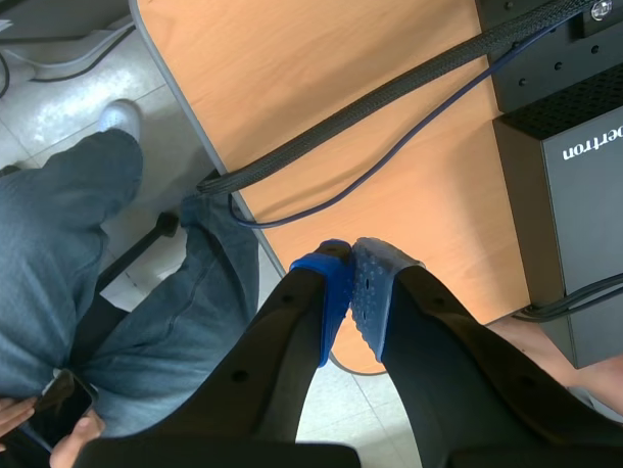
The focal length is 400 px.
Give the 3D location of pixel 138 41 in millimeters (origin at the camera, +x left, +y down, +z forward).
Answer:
(412, -459, 960)

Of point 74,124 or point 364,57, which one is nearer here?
point 364,57

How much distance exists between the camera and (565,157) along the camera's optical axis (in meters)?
0.288

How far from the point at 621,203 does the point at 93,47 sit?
1.077 m

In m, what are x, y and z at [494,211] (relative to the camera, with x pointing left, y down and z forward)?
(-0.179, -0.022, 0.389)

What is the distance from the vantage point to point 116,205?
2.988 ft

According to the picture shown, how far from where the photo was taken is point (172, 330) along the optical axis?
76.7 cm

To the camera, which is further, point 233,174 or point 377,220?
point 377,220

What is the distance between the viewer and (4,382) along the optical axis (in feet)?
1.987

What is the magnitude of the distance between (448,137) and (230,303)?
0.631 metres

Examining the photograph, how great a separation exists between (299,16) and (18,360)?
25.27 inches

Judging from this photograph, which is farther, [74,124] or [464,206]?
[74,124]

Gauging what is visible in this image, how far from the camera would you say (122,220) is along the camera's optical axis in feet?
3.790

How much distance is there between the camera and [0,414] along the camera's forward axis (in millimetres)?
597

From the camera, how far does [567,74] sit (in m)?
0.330

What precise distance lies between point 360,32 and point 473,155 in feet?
0.485

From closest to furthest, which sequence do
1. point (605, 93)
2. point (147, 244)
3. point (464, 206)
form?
point (605, 93) → point (464, 206) → point (147, 244)

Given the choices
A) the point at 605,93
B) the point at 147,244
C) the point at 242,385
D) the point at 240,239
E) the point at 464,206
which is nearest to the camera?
the point at 242,385

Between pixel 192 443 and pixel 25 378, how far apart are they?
0.745 m

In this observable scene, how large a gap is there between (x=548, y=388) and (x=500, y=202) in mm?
357

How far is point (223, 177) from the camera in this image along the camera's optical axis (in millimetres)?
351

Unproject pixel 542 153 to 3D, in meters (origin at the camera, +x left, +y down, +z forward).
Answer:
(-0.167, -0.058, 0.287)

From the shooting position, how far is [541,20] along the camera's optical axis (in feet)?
0.904
